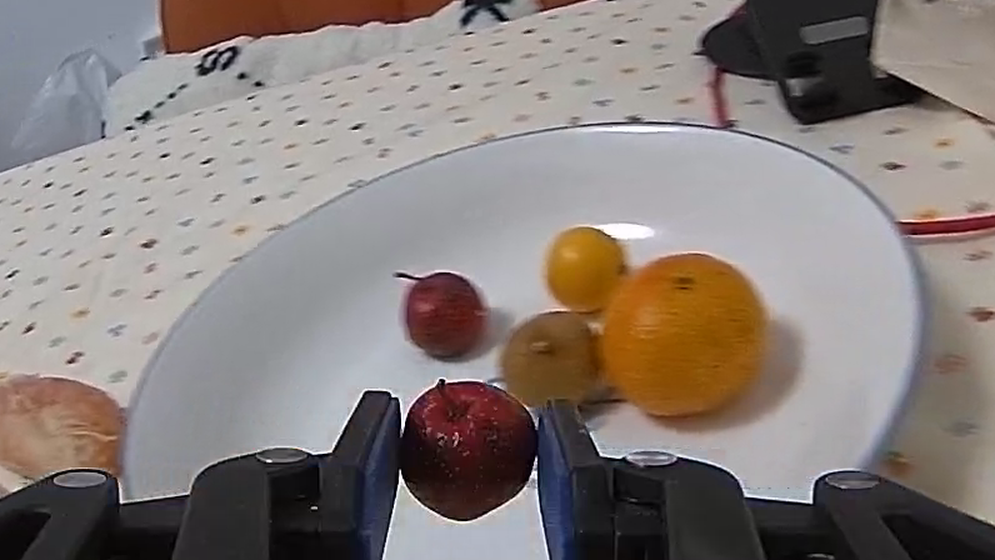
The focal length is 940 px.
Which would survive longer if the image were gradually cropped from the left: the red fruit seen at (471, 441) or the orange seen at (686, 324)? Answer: The orange.
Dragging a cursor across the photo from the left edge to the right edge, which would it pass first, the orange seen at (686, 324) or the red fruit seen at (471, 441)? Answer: The red fruit.
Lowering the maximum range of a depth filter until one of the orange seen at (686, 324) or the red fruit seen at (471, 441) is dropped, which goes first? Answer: The orange.
